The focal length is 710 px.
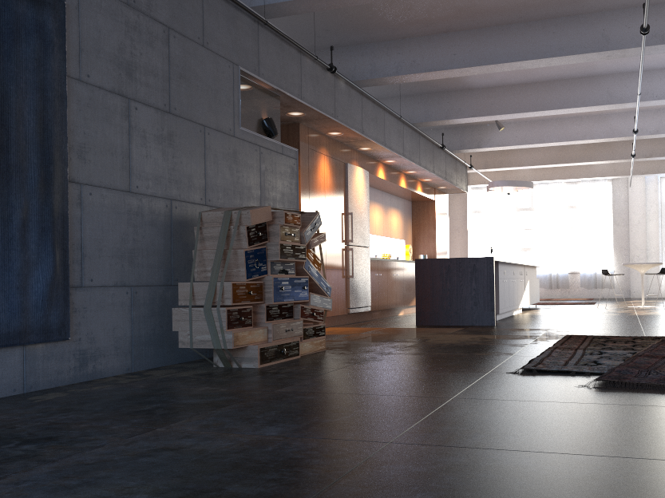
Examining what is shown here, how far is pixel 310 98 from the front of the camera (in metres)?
8.41

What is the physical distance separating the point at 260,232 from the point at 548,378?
100 inches

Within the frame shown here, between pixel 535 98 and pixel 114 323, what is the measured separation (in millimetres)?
8919

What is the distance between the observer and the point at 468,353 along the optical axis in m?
6.10

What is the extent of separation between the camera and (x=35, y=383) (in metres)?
4.44

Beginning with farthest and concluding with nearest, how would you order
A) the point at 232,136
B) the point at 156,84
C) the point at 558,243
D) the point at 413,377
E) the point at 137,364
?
the point at 558,243, the point at 232,136, the point at 156,84, the point at 137,364, the point at 413,377

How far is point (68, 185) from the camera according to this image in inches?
186

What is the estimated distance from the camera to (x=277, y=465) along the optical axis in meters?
2.46

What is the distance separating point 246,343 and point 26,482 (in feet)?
9.98

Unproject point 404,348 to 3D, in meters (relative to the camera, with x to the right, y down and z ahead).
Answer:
(0.68, 0.95, 6.67)

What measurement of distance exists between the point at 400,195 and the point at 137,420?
11847mm

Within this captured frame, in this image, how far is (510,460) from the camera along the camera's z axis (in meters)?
2.44

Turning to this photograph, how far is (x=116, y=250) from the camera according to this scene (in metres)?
5.18

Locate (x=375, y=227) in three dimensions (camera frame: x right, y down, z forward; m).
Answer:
(0.83, -0.41, 13.59)

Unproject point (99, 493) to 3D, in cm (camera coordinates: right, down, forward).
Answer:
(-72, 75, 219)

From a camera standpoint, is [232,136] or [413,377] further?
[232,136]

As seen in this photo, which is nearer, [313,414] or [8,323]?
[313,414]

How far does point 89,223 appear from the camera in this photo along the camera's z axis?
16.2 feet

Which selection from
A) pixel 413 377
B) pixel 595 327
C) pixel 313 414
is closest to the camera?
pixel 313 414

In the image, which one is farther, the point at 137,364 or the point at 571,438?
the point at 137,364

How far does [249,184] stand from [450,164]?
8819 mm

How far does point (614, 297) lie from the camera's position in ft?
71.5

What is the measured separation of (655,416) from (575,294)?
66.0ft
